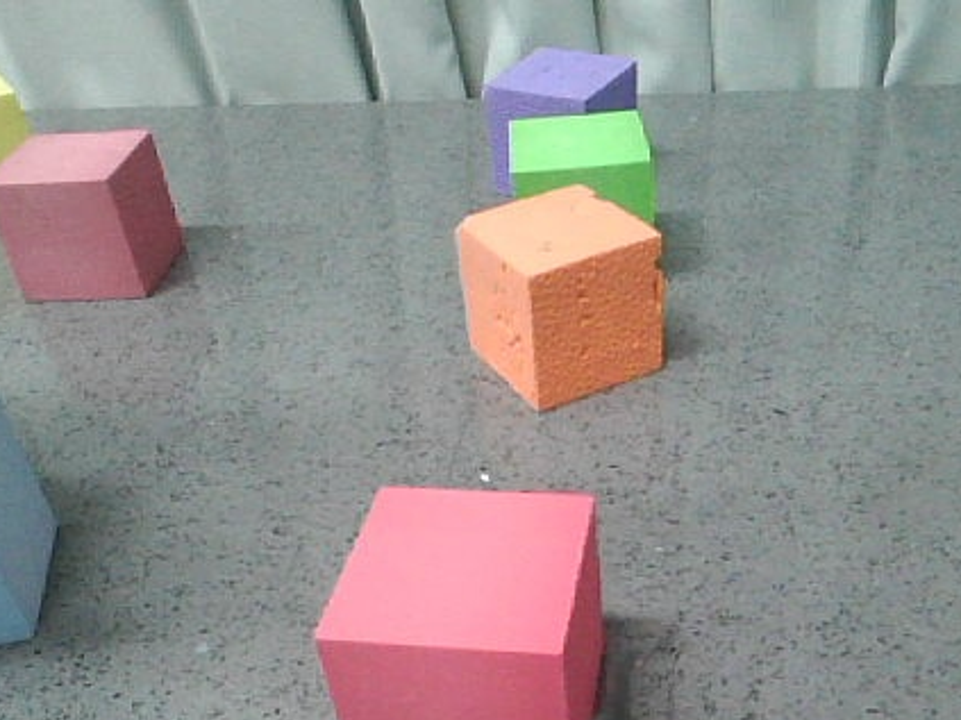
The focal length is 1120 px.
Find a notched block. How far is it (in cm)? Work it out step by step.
Location: (562, 278)
Edges: (541, 196), (592, 391)
Size in the image = sqrt((592 - 541)^2 + (391 - 196)^2) = 202 px
Actual size: about 8.2 cm
Distance from the camera = focal length * actual size / size in the image = 1120 * 8.2 / 202 = 45.5 cm
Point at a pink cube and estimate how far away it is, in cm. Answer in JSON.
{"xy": [462, 630], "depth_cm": 27.0}
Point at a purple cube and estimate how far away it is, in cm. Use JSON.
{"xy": [557, 80], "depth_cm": 57.3}
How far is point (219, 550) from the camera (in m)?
0.393
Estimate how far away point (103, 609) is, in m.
0.374
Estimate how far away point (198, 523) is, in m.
0.406
